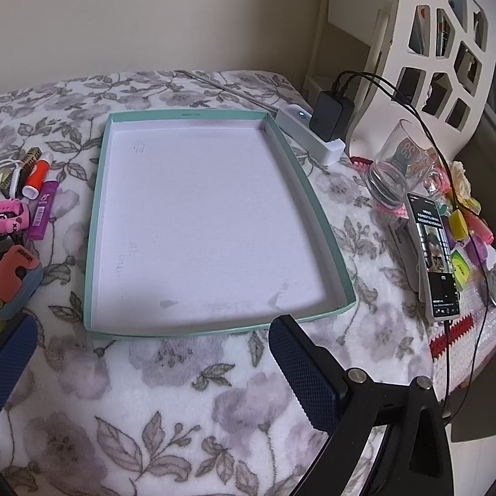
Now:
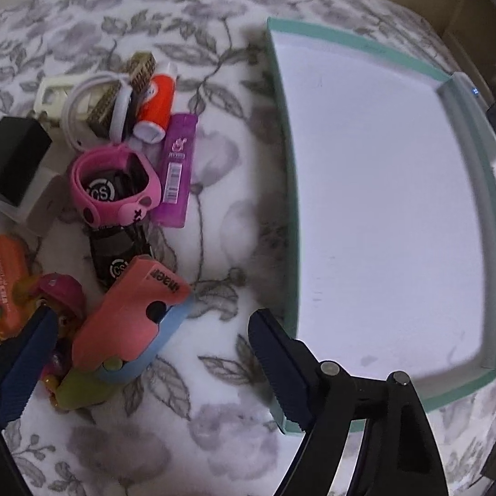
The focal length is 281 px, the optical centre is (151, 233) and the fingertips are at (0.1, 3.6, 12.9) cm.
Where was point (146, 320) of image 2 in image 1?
[15, 276]
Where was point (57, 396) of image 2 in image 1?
out of view
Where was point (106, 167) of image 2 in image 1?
[5, 210]
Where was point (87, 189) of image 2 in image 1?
out of view
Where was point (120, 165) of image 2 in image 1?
[13, 209]
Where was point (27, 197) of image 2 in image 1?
out of view
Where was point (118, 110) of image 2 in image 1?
[13, 180]
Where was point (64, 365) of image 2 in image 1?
out of view
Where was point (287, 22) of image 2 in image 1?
[126, 114]
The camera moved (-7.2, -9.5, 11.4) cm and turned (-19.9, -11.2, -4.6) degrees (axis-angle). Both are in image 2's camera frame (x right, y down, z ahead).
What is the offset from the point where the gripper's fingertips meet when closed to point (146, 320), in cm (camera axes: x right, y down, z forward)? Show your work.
Same point in image 1: (15, 276)
Lens distortion: noticeable, but triangulation still works here
With the camera's turn undone = (15, 276) rotated by (19.9, 11.2, 4.6) degrees = (78, 169)
Shift in y = 169 - 320 = -151 px
Pixels from centre = 169 - 233 = -64 px
Depth = (focal length · move down - pixels from centre · move ahead) / shift = (281 · (-9.5) - (-64) · 11.4) / (-151) = (-2669.5 - (-729.6)) / (-151) = -1939.9 / (-151) = 12.8 cm
Right of the camera = (x - centre x) · depth / focal length = (146 - 151) · 12.8 / 281 = -0.2 cm
Down from the camera = (y - centre y) · depth / focal length = (320 - 233) · 12.8 / 281 = 4.0 cm
Offset = (right, down, depth) - fingertips = (-0.2, 4.0, 12.8) - (0.1, 3.6, 12.9) = (-0.3, 0.4, -0.1) cm
Between the fingers? yes
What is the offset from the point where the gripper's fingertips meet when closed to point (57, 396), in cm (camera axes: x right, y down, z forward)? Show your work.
Same point in image 1: out of view, so can't triangulate
Depth by eye ≈ 13.3 cm
Right of the camera ≈ -5.3 cm
Down from the camera ≈ 9.2 cm
Offset = (right, down, depth) - fingertips = (-5.3, 9.2, 13.3) - (0.1, 3.6, 12.9) = (-5.4, 5.6, 0.4) cm
Between the fingers? no
